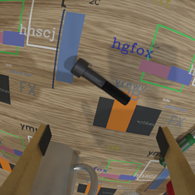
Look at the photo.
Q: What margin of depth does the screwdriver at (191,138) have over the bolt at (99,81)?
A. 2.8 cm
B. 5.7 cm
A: A
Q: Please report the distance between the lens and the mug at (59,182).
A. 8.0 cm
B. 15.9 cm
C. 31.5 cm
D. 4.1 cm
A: B
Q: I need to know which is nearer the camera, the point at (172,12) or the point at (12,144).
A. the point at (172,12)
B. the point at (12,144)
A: A
